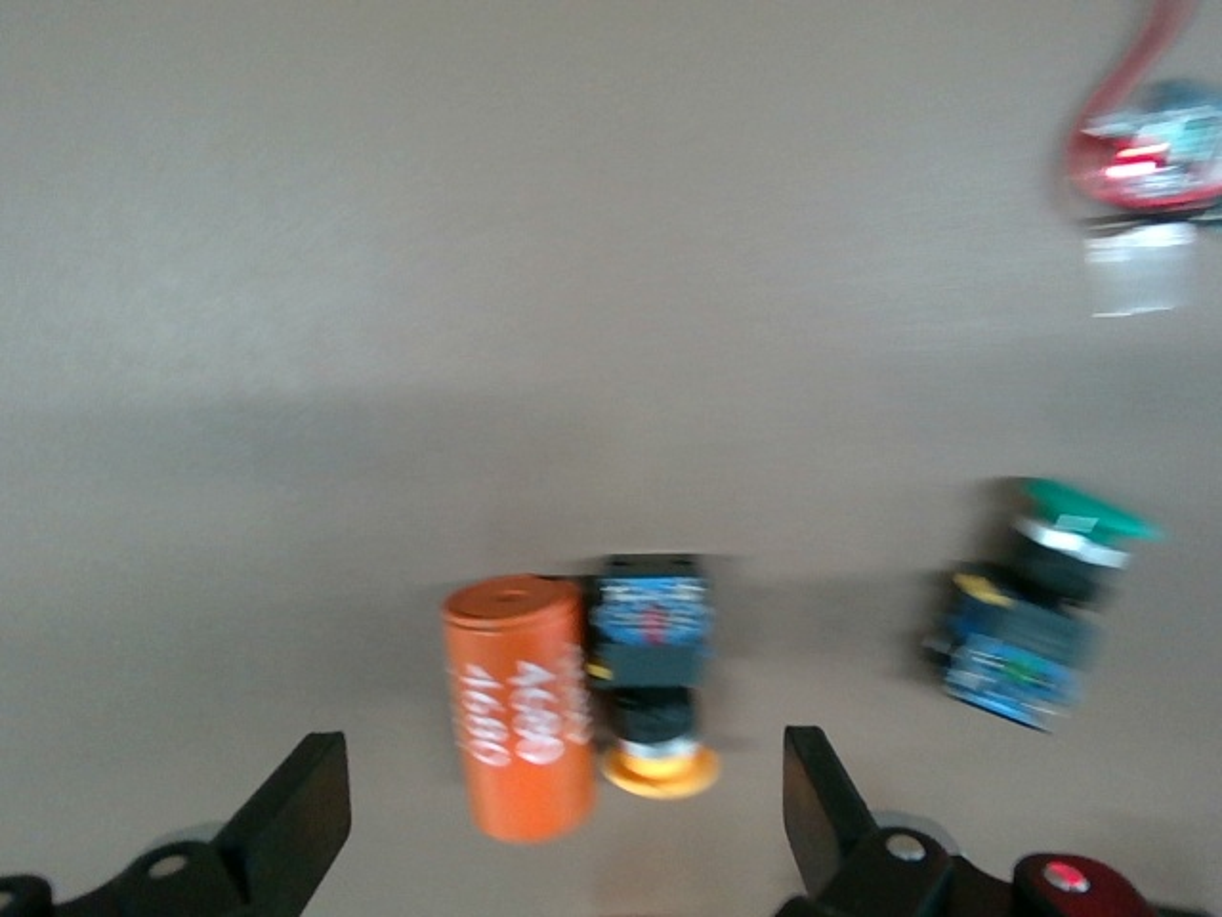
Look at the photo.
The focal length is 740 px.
the small circuit board at pixel (1146, 153) depth ... 9.0 inches
the orange cylinder at pixel (516, 709) z-depth ... 9.6 inches
the orange cylinder at pixel (516, 709) grasp width ... 1.8 inches
the small circuit board at pixel (1146, 153) / the orange cylinder at pixel (516, 709) distance ... 10.4 inches
the orange cylinder at pixel (516, 709) tip-to-tip length ... 3.6 inches
